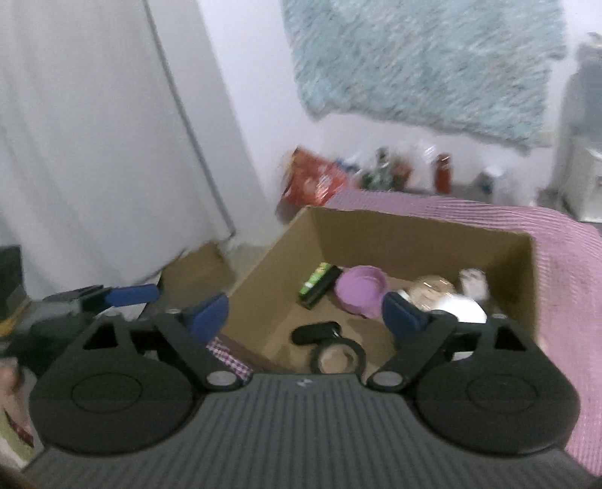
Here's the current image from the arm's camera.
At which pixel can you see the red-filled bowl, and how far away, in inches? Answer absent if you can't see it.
absent
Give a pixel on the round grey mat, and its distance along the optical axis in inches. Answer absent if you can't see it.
absent
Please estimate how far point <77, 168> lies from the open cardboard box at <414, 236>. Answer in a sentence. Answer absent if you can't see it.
That's roughly 46.4in.
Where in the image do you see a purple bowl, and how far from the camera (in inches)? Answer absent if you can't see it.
<361, 291>, 16.9in
